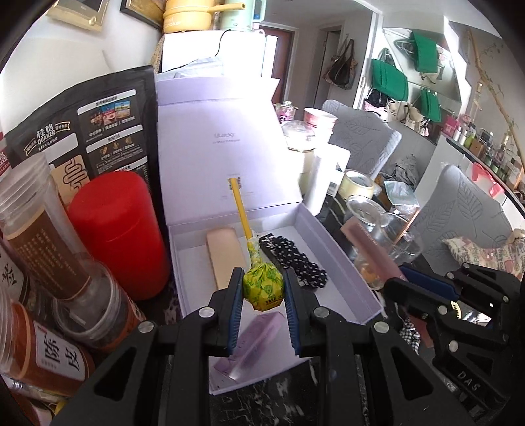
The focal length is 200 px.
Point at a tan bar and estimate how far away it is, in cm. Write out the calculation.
Position in the image: (225, 256)
Endpoints: (210, 260), (243, 252)
Size in pixels = √((243 - 210)² + (260 - 252)²) = 34 px
Real size ≈ 4.6 cm
Distance from the camera = focal length · real size / size in pixels = 200 · 4.6 / 34 = 27.1 cm
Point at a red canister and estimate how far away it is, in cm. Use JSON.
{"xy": [116, 233], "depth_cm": 15.1}
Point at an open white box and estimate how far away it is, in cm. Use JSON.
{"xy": [341, 259], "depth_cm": 27.0}
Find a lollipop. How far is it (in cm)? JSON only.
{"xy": [263, 288], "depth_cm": 10.3}
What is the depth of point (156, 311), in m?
0.223
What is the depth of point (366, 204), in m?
0.401
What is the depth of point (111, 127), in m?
0.187
